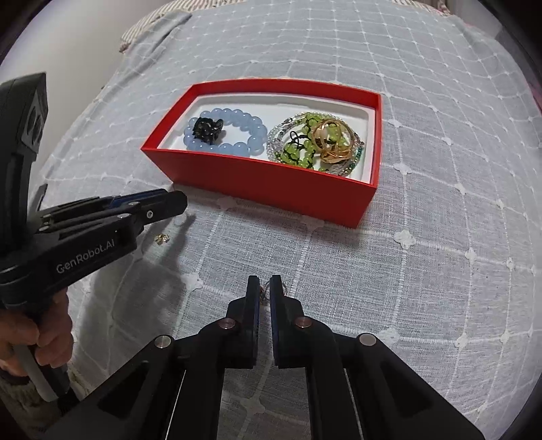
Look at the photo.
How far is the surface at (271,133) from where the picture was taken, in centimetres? About 14.4 cm.
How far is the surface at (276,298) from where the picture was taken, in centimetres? About 9.6 cm.
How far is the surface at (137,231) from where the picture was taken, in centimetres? About 11.0 cm.
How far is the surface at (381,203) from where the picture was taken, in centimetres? About 14.4 cm.
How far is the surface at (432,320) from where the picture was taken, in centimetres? About 9.8 cm.
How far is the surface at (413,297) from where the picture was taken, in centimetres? About 11.0 cm.
